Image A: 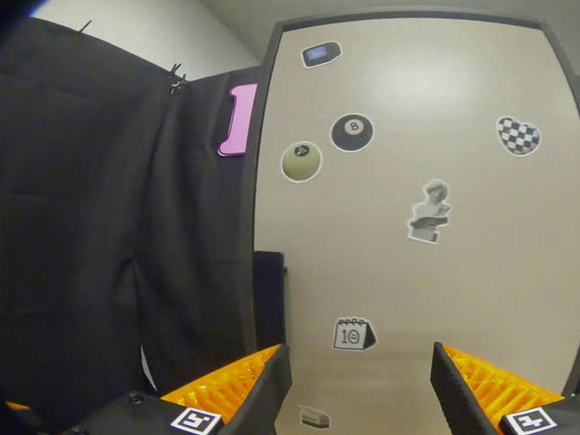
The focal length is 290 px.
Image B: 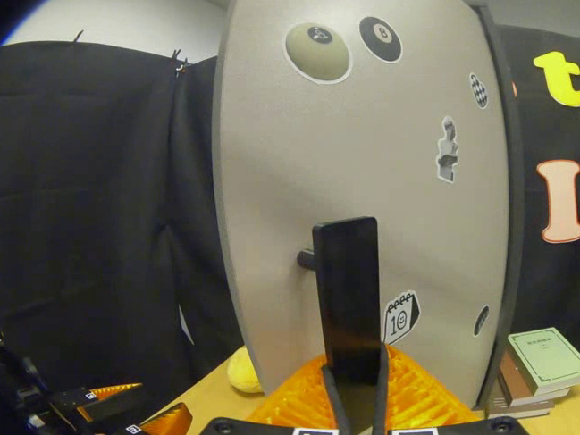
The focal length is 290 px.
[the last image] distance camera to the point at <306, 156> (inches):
4.3
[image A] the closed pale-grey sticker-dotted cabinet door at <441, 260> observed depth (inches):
9.0
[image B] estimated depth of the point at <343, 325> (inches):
3.7
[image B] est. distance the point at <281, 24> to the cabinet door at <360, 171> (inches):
3.4
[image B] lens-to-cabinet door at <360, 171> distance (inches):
4.7
